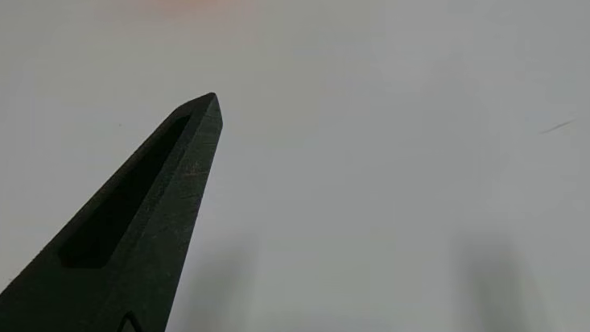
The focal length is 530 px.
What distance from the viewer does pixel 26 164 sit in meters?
0.28

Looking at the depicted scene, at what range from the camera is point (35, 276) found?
86 millimetres

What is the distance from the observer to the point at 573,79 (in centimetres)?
26.2

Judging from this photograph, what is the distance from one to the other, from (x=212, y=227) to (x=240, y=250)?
0.02m

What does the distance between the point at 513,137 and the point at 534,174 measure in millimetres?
25

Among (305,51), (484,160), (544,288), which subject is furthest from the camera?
(305,51)

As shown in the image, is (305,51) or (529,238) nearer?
(529,238)

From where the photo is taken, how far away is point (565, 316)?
178 mm

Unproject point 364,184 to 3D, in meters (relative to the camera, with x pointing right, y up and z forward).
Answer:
(0.032, -0.008, 0.236)

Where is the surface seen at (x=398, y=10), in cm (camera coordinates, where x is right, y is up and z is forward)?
(6.8, 10.3, 33.5)

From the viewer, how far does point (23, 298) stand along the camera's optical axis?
0.08 meters

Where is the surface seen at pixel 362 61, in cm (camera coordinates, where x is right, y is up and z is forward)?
(4.0, 6.1, 30.1)

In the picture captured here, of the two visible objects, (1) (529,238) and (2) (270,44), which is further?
(2) (270,44)

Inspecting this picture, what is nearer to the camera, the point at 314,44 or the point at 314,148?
the point at 314,148

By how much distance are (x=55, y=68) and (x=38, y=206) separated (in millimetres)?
117

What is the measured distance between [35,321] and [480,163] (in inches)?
7.71

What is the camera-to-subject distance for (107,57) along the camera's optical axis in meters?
0.34

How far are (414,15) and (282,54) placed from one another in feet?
0.29

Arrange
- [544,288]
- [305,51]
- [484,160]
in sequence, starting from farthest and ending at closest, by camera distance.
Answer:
1. [305,51]
2. [484,160]
3. [544,288]

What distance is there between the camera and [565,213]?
8.11 inches

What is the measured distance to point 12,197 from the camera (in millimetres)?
268

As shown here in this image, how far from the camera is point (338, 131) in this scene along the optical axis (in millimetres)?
263

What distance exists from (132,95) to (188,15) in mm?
86
